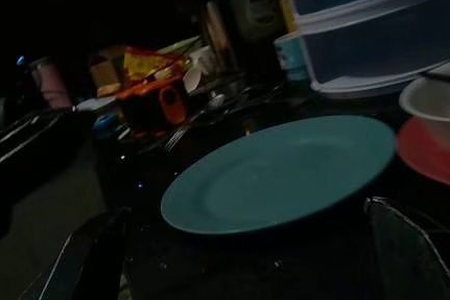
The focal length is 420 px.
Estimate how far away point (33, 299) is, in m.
0.071
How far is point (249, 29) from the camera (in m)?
0.810
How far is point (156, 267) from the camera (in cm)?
32.0
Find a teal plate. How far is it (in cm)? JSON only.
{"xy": [284, 171], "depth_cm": 39.9}
